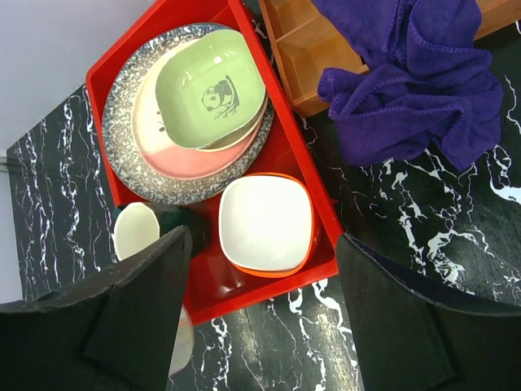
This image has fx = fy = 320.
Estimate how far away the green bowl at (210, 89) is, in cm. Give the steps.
Physical size ≈ 13.3 cm
Edge pixels: (186, 48), (229, 134)
Apparent size = √((229 - 186)² + (134 - 48)²) = 96 px
Depth = focal length × physical size / apparent size = 320 × 13.3 / 96 = 44.3 cm
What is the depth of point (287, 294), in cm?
41.0
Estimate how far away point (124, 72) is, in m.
0.49
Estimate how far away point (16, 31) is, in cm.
51.2
